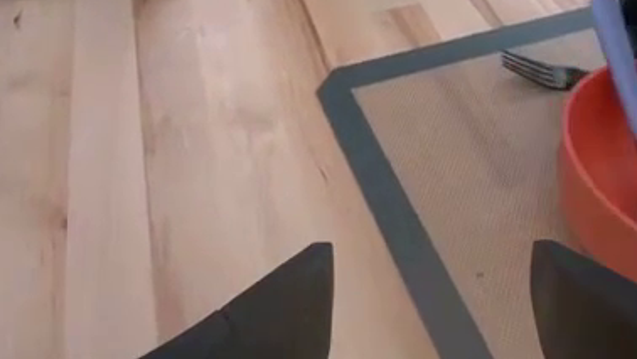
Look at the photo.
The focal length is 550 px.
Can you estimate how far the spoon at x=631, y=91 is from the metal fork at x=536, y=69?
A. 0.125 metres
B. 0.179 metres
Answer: A.
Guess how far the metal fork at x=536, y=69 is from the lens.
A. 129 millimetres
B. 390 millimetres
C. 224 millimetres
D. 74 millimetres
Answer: B.
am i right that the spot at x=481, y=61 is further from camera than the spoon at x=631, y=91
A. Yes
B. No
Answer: A.
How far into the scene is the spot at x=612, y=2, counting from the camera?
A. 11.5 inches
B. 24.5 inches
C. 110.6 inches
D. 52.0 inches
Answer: A.
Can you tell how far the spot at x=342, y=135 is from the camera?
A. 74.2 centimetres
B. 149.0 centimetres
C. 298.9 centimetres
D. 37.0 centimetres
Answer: D.
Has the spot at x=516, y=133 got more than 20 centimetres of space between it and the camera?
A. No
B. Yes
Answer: B.
